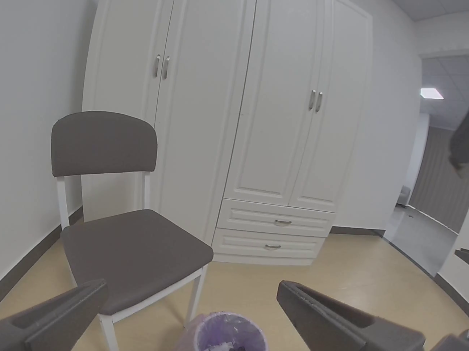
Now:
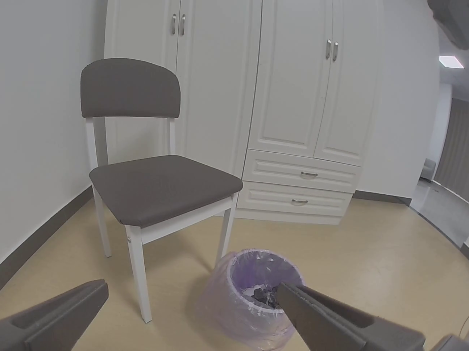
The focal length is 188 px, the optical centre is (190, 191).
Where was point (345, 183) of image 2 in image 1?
[319, 228]
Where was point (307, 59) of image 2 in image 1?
[289, 110]
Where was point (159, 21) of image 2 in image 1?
[142, 61]
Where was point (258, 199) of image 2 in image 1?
[232, 244]
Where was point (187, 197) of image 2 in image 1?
[156, 279]
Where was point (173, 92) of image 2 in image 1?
[150, 147]
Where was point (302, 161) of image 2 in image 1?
[276, 209]
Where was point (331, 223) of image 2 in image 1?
[303, 264]
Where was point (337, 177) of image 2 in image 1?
[311, 224]
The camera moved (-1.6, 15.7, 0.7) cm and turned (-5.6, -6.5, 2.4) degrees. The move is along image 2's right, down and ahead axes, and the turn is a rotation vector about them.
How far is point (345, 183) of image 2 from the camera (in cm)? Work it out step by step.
Same point in image 1: (319, 228)
Lens distortion: too large to triangulate
Depth by eye: about 97.9 cm
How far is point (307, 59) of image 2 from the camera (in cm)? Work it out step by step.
Same point in image 1: (289, 110)
Lens distortion: too large to triangulate
Depth by eye: about 72.9 cm
